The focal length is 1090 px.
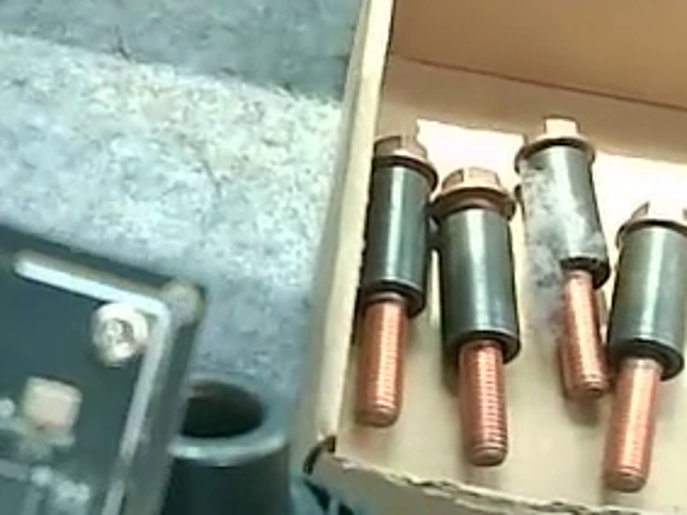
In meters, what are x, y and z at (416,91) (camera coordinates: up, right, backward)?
(0.047, 0.020, -0.312)

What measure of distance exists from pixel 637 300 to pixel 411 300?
53 millimetres

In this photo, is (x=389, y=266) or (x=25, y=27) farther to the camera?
(x=25, y=27)

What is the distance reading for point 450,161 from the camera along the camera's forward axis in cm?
29.8

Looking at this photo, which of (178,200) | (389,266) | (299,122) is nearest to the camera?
(389,266)

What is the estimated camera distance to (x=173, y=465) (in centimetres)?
10.1

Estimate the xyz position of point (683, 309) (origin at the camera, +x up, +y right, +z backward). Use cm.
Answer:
(-1.2, 7.8, -26.2)

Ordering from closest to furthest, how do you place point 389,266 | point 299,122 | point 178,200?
point 389,266
point 178,200
point 299,122

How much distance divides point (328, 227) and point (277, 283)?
3.0cm

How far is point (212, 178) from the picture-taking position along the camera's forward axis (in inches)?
11.09

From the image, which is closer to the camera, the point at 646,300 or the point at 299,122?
the point at 646,300

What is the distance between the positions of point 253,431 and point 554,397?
0.164m

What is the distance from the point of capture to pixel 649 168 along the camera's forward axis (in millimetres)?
310

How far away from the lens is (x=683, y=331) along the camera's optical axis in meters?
0.258

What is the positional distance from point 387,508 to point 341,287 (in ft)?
0.136

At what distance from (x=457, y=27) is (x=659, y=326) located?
0.102 m

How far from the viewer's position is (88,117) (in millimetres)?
287

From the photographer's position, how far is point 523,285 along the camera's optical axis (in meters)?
0.273

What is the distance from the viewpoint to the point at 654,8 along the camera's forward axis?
0.975ft

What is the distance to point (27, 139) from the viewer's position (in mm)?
278

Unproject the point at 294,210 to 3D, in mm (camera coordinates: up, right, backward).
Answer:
(12, -12, -281)

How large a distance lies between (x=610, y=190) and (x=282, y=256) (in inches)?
3.67

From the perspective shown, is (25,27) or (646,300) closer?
(646,300)
